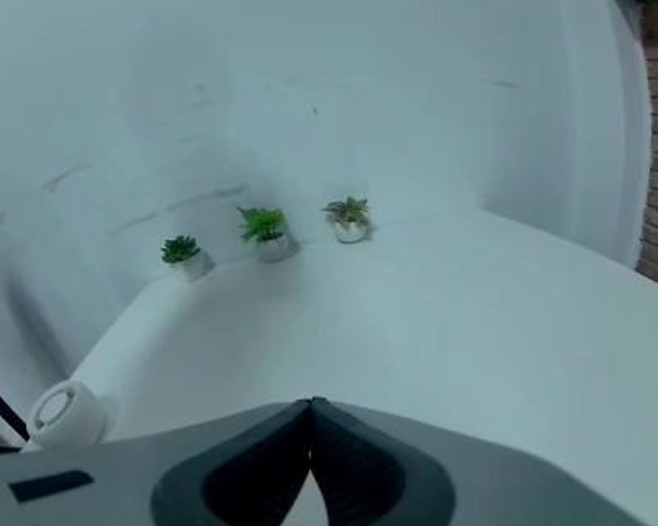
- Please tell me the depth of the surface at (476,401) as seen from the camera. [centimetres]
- It's roughly 16 centimetres from the lens.
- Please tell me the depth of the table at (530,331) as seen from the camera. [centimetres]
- It's roughly 21 centimetres from the lens.
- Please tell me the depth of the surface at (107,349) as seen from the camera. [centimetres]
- It's roughly 27 centimetres from the lens.
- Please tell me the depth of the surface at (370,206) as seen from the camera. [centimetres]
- It's roughly 50 centimetres from the lens.
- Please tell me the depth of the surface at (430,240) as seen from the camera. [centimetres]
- It's roughly 43 centimetres from the lens.
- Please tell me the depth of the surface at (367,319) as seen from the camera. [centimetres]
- It's roughly 27 centimetres from the lens.
